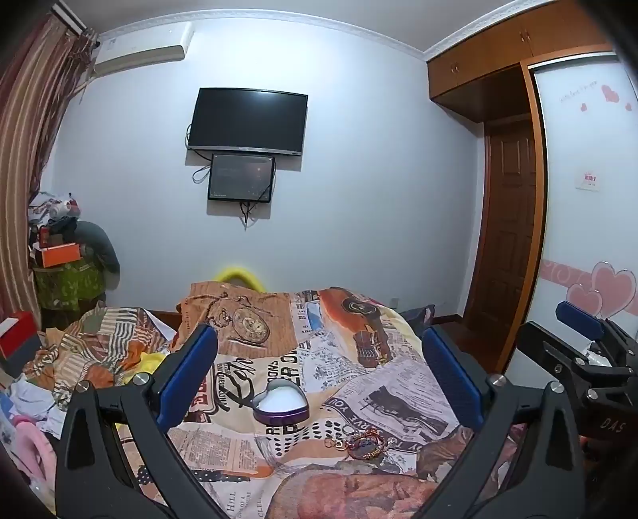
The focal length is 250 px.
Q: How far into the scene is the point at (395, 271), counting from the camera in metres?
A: 1.89
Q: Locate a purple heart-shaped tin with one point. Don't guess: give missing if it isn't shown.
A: (280, 404)
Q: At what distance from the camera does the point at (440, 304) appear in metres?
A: 2.12
